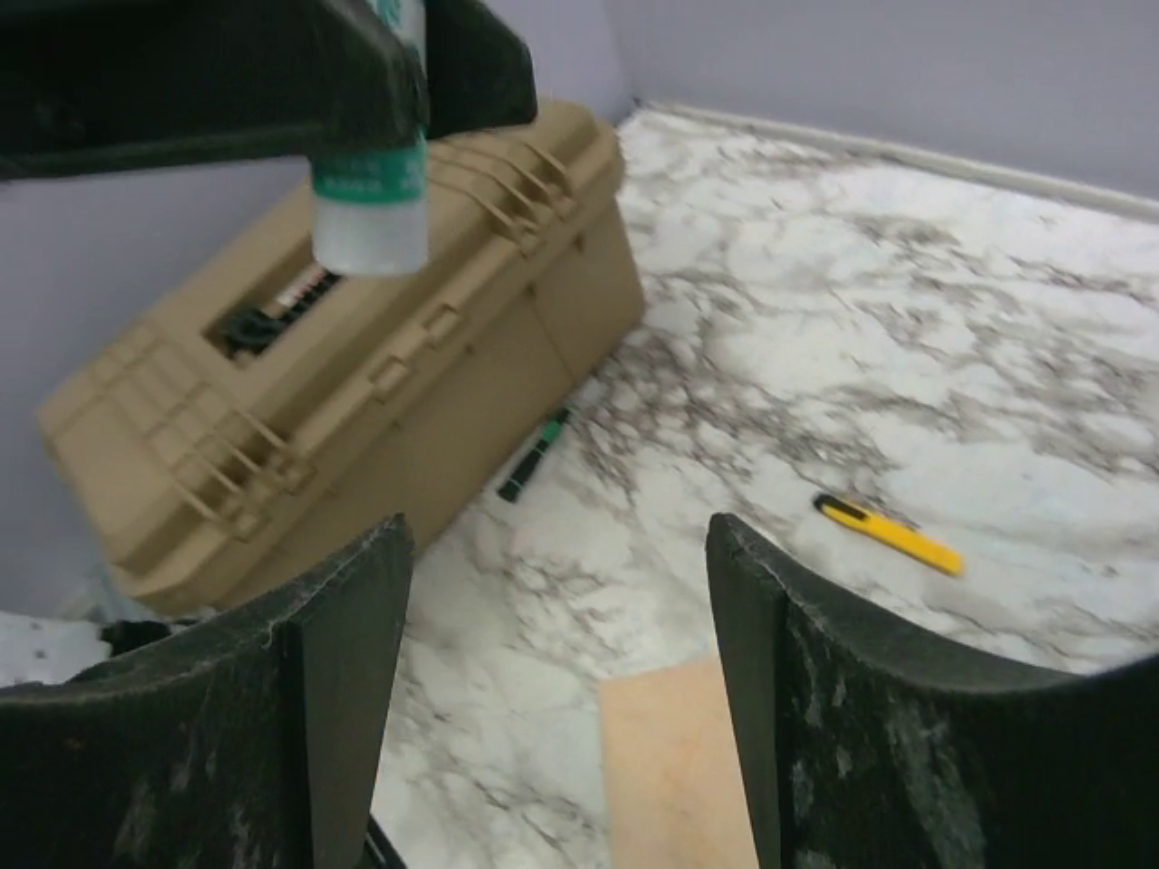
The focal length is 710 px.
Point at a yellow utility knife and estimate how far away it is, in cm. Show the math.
Pixel: (888, 533)
Edges: (815, 498), (962, 566)
Size in pixels = sqrt((962 - 815)**2 + (566 - 498)**2) = 162 px
True size ~ 10.2 cm
Distance from the camera = focal length * true size / size in pixels = 710 * 10.2 / 162 = 44.7 cm
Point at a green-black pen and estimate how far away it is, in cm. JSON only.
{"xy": [533, 457], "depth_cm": 60.6}
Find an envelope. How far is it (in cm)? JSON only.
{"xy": [680, 770], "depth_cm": 43.4}
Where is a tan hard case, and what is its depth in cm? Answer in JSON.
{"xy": [343, 362], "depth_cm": 44.7}
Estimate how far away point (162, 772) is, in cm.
6.3
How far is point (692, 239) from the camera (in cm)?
70.7
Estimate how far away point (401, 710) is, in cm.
52.2
